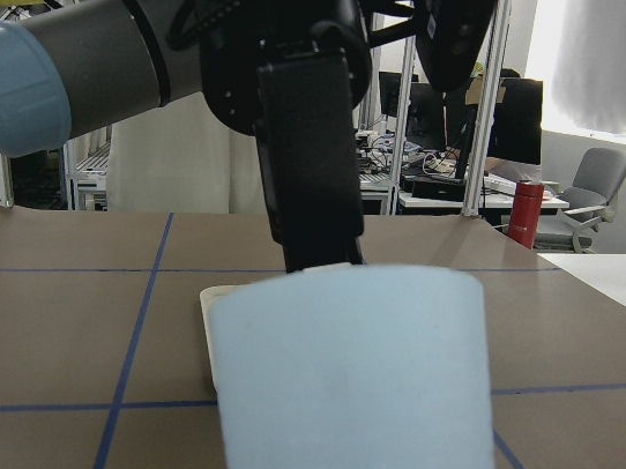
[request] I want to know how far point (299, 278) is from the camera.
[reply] ~14.3 cm
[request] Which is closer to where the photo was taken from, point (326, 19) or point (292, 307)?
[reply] point (292, 307)
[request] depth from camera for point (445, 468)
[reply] ~14.7 cm
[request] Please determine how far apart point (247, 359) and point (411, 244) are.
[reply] ~106.8 cm
